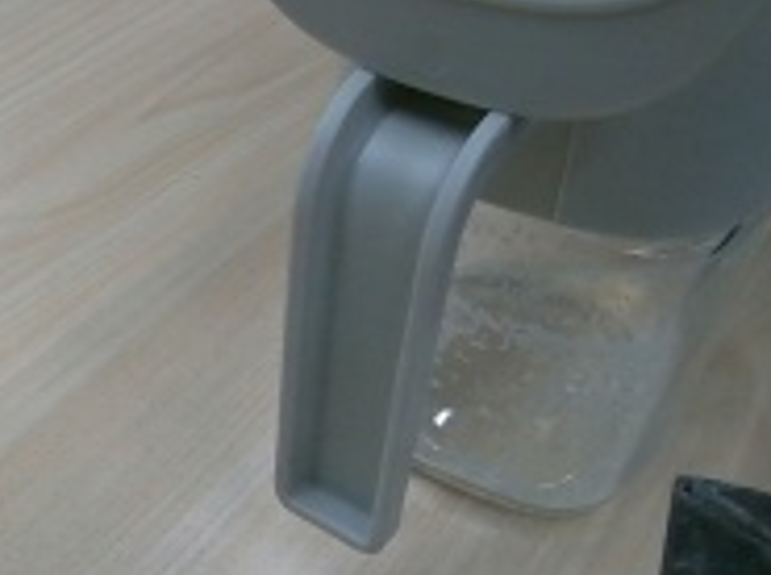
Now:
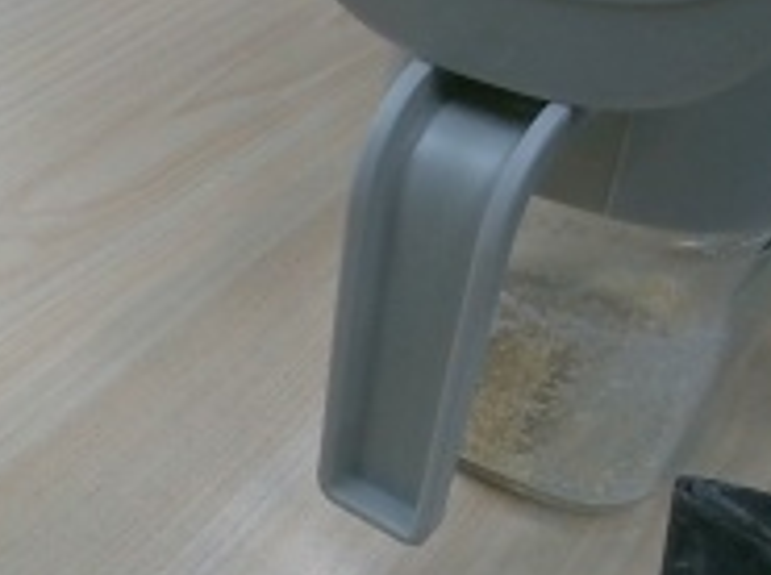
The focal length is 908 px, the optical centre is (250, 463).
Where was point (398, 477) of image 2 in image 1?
[354, 484]
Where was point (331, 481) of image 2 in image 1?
[287, 489]
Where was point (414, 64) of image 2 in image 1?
[356, 73]
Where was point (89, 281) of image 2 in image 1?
[52, 288]
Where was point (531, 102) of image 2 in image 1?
[472, 110]
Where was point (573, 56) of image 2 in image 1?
[511, 64]
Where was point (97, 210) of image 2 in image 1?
[62, 216]
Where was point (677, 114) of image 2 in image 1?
[620, 121]
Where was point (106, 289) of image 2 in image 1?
[69, 296]
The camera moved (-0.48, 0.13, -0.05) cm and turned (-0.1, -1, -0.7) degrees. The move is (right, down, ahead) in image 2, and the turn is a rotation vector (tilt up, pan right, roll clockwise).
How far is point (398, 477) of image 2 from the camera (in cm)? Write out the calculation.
Match in image 1: (354, 484)
Lens distortion: small
With the camera's turn undone = (354, 484) rotated by (0.1, 1, 0.7) degrees = (370, 484)
Parallax in x = 370 - 398 = -28 px
Pixels from centre = 370 - 250 = 120 px
Depth = (focal length * move right - pixels from centre * move ahead) / parallax = (908 * (-0.48) - 120 * (-0.05)) / (-28) = (-435.84 - (-6)) / (-28) = -429.84 / (-28) = 15.4 cm
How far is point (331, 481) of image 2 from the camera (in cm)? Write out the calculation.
Match in image 1: (287, 489)
Lens distortion: small
With the camera's turn undone = (287, 489) rotated by (0.1, 1, 0.7) degrees = (303, 488)
Parallax in x = 303 - 331 = -28 px
Pixels from centre = 303 - 250 = 53 px
Depth = (focal length * move right - pixels from centre * move ahead) / parallax = (908 * (-0.48) - 53 * (-0.05)) / (-28) = (-435.84 - (-2.65)) / (-28) = -433.19 / (-28) = 15.5 cm
